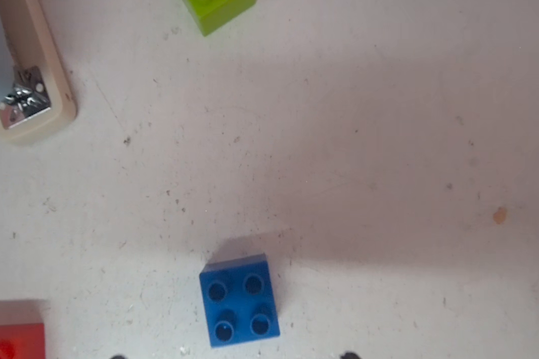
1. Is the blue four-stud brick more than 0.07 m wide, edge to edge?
no
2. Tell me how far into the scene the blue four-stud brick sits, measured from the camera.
approx. 0.153 m
